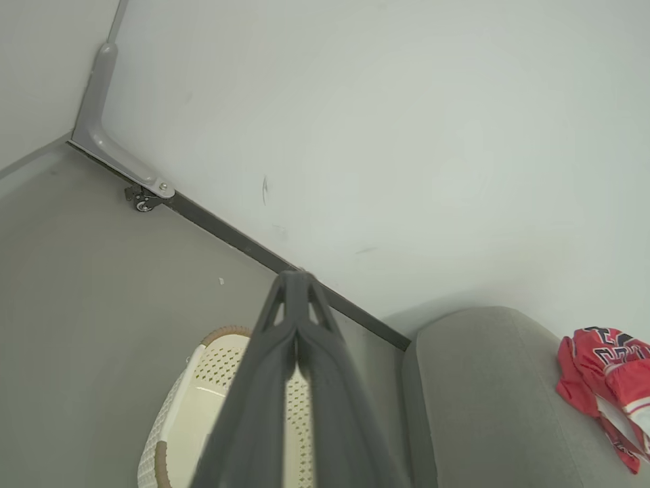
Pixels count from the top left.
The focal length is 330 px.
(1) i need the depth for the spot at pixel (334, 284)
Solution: 802 millimetres
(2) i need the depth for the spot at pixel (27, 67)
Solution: 345 millimetres
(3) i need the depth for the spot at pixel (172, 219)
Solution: 646 millimetres
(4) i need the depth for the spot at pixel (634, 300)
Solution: 770 millimetres
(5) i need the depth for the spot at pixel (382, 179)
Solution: 616 millimetres
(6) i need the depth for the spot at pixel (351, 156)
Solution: 591 millimetres
